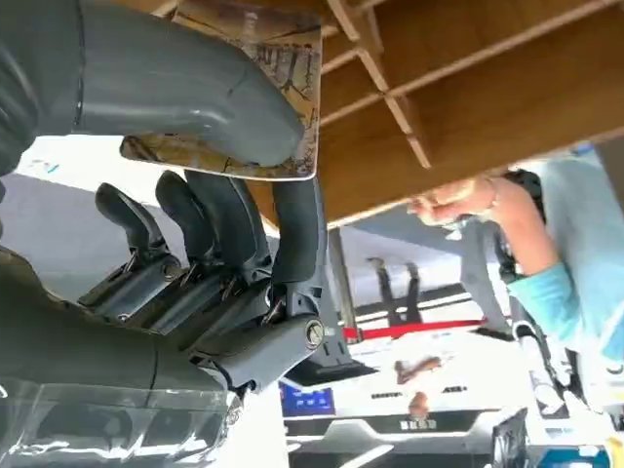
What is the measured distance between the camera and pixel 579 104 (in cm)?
18.6

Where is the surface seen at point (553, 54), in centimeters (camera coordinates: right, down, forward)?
(10.9, -8.1, 19.6)

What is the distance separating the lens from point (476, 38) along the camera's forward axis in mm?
165

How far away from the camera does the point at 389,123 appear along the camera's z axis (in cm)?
23.5

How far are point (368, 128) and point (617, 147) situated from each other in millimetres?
166

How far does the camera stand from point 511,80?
0.668 feet

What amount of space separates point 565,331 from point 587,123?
722 mm

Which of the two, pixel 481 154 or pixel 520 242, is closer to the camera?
pixel 481 154

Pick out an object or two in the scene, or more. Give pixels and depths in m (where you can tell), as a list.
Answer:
- wooden divider box [510,97]: 0.202 m
- patterned card [295,58]

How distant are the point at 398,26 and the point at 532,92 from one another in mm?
69

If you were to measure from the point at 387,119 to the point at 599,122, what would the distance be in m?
0.097

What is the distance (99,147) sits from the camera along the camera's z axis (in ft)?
1.154

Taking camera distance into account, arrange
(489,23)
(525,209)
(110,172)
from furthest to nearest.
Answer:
(525,209), (110,172), (489,23)

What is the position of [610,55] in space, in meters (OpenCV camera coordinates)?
(0.126, -0.075, 0.183)

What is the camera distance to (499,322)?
3126 millimetres

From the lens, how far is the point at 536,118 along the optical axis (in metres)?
0.195

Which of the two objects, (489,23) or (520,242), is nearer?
(489,23)

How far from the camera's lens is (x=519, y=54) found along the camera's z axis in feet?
0.669
